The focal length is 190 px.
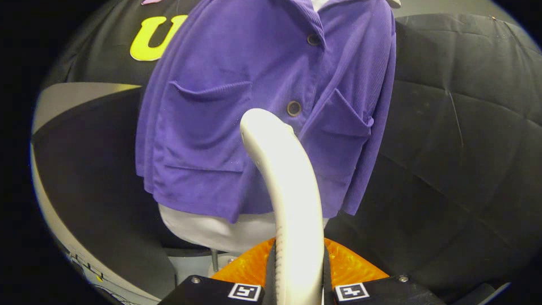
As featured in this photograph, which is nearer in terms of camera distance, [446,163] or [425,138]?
[446,163]

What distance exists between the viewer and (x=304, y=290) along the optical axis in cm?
7.7

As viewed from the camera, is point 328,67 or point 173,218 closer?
point 328,67

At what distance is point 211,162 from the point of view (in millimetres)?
239

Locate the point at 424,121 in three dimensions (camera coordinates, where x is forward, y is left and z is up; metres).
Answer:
(0.470, -0.520, 0.133)

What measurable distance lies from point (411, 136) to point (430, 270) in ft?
1.831

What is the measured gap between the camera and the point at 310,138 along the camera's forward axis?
0.794 feet

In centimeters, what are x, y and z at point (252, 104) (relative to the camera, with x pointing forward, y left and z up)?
(22.8, 2.4, 6.9)

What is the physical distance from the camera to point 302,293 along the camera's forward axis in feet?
0.248

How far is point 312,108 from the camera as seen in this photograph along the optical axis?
0.233 m

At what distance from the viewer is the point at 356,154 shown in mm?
260

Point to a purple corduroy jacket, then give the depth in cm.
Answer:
(222, 116), 22.8 cm

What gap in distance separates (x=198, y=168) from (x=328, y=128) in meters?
0.184

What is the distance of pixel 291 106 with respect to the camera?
0.751 feet

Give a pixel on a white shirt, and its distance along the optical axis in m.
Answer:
(214, 229), 0.265 m

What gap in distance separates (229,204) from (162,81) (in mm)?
213

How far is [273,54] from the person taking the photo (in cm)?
20.9

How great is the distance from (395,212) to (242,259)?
0.639m

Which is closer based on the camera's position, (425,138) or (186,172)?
(186,172)

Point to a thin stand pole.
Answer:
[214,260]

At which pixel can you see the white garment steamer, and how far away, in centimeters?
[285, 197], 11.6 centimeters
